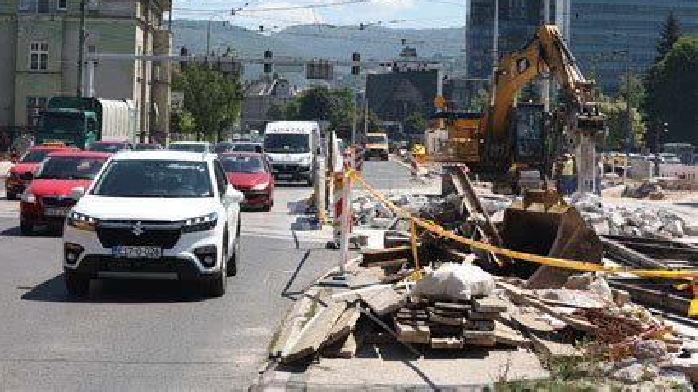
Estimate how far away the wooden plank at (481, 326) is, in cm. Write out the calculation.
Opposite edges: (463, 325), (495, 325)
Physical size ≈ 25.6 cm
Apparent size = 495 − 463 = 32 px
Focal length ≈ 1030 px
Distance from the camera = focal length × physical size / apparent size = 1030 × 25.6 / 32 = 824.0 cm
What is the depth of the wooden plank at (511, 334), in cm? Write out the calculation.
Opposite edges: (495, 326), (529, 342)
Physical size ≈ 30.8 cm
Apparent size = √((529 − 495)² + (342 − 326)²) = 38 px
Distance from the camera = focal length × physical size / apparent size = 1030 × 30.8 / 38 = 834.8 cm
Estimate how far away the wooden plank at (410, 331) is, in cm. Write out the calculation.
Opposite edges: (395, 330), (430, 335)
Physical size ≈ 28.6 cm
Apparent size = √((430 − 395)² + (335 − 330)²) = 35 px
Distance from the camera = focal length × physical size / apparent size = 1030 × 28.6 / 35 = 841.7 cm
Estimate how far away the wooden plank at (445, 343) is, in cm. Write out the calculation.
Opposite edges: (429, 342), (464, 343)
Physical size ≈ 27.6 cm
Apparent size = √((464 − 429)² + (343 − 342)²) = 35 px
Distance from the camera = focal length × physical size / apparent size = 1030 × 27.6 / 35 = 812.2 cm
